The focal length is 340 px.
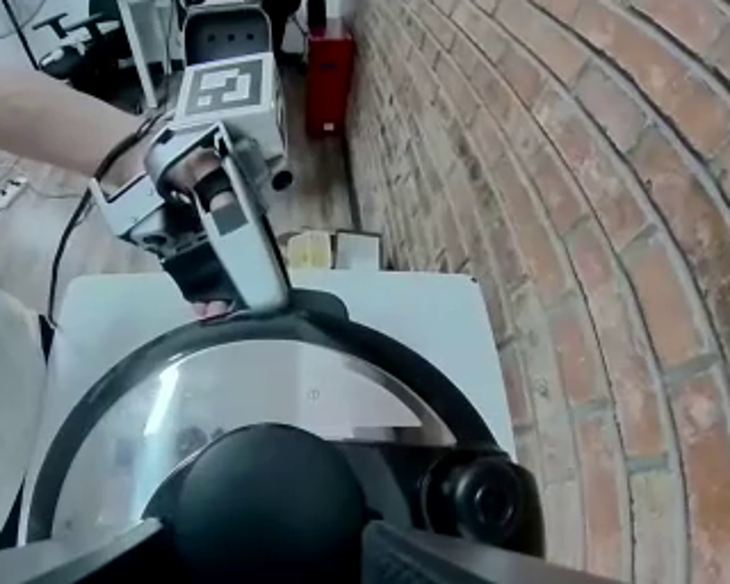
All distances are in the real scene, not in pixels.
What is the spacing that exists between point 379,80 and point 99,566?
1.398 meters

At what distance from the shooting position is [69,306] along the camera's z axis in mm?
371

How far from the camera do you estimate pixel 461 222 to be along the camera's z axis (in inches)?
25.61

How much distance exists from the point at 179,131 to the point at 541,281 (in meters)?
0.420

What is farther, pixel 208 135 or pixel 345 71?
pixel 345 71

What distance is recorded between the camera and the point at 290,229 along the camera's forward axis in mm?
1494

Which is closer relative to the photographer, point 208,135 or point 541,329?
point 208,135

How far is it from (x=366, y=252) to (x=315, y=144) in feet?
3.723

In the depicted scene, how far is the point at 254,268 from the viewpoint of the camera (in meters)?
0.189

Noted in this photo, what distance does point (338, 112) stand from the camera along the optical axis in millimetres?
1817

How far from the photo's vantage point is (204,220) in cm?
19.1

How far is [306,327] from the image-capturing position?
0.178 metres

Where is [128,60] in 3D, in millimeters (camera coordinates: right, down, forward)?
(-1575, -1815, 1988)

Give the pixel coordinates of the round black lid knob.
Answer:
(265, 539)

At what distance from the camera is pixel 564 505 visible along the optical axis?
1.089 feet

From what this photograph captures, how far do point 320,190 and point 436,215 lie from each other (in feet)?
3.297

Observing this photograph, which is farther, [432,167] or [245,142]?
[432,167]

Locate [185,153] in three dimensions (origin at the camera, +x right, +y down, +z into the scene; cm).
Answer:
(-10.3, -8.8, 18.9)
